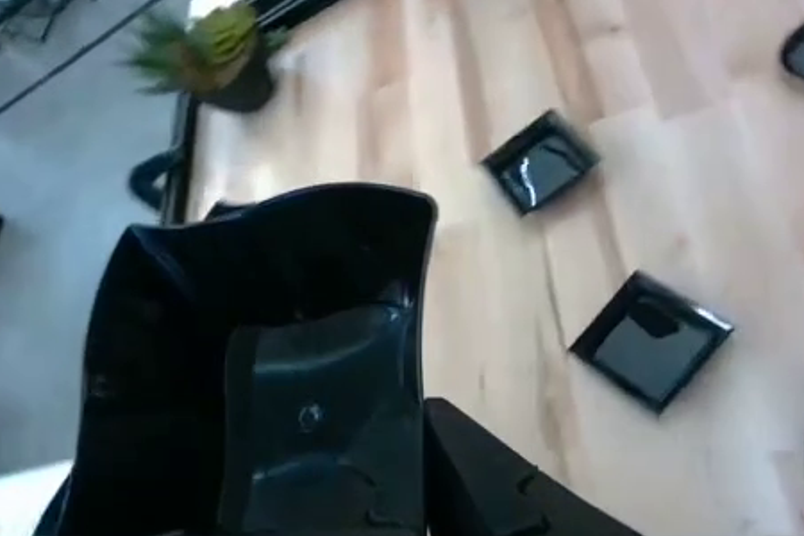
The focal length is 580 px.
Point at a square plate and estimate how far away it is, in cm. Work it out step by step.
Position in the image: (653, 335)
Edges: (608, 303), (694, 372)
Apparent span = sqrt((694 - 608)^2 + (372 - 303)^2) = 110 px
True span ≈ 5.9 cm
Depth = focal length * true span / apparent span = 580 * 5.9 / 110 = 31.1 cm
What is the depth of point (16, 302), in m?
2.578
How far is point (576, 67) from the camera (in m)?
0.424
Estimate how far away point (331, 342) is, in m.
0.147
